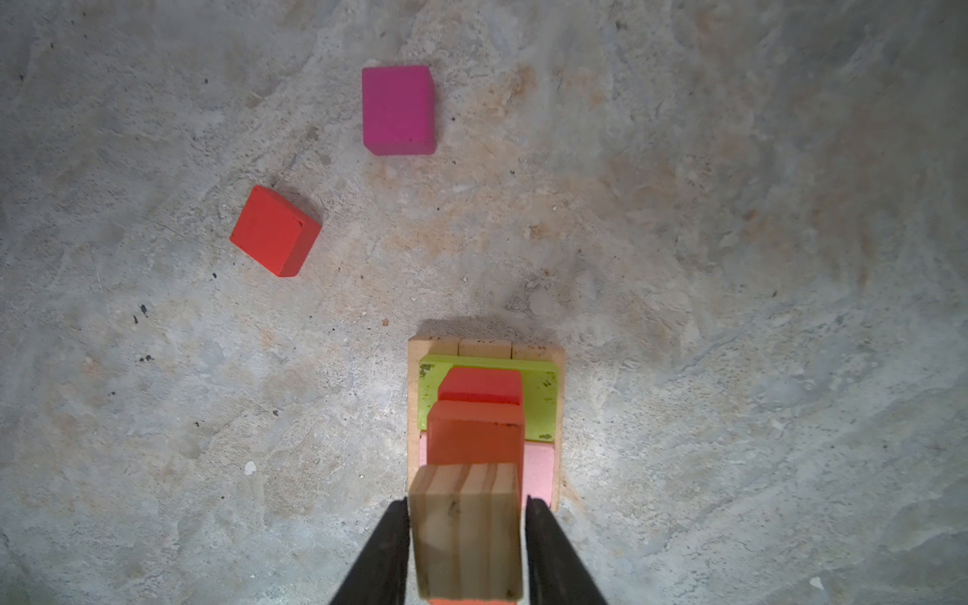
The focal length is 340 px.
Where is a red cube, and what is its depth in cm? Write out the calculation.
Location: (274, 234)
Edges: (254, 259), (293, 205)
Apparent size = √((293 − 254)² + (259 − 205)²) = 67 px
Actual size ≈ 3.2 cm
Distance = focal length × actual size / apparent size = 340 × 3.2 / 67 = 16.2 cm
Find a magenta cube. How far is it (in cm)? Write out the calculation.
Location: (398, 89)
Edges: (363, 111), (434, 109)
Apparent size = √((434 − 363)² + (111 − 109)²) = 71 px
Actual size ≈ 3.2 cm
Distance = focal length × actual size / apparent size = 340 × 3.2 / 71 = 15.3 cm
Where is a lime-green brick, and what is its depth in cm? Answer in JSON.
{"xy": [539, 372], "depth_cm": 14.2}
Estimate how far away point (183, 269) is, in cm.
18.8
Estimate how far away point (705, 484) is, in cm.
16.9
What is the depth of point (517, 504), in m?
0.088
